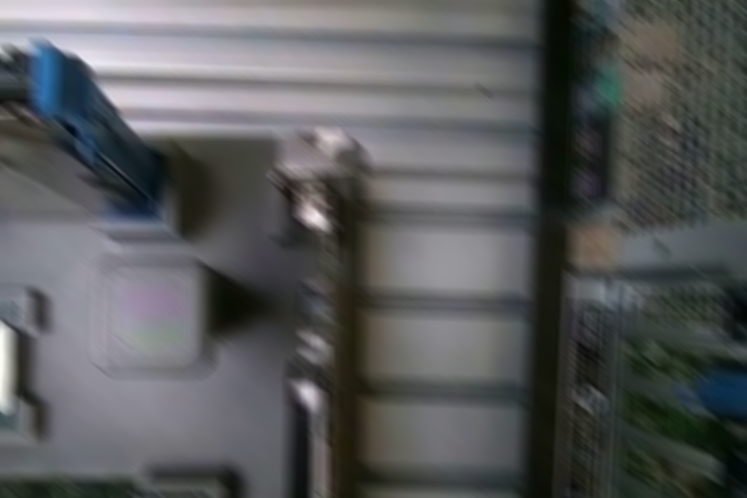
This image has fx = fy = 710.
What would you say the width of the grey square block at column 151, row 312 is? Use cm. about 3 cm
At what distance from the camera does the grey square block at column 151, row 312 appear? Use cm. about 17 cm
